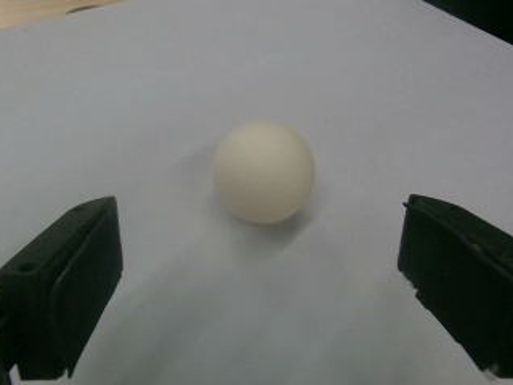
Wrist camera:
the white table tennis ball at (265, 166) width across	3.7 cm
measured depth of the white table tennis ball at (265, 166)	12.1 cm
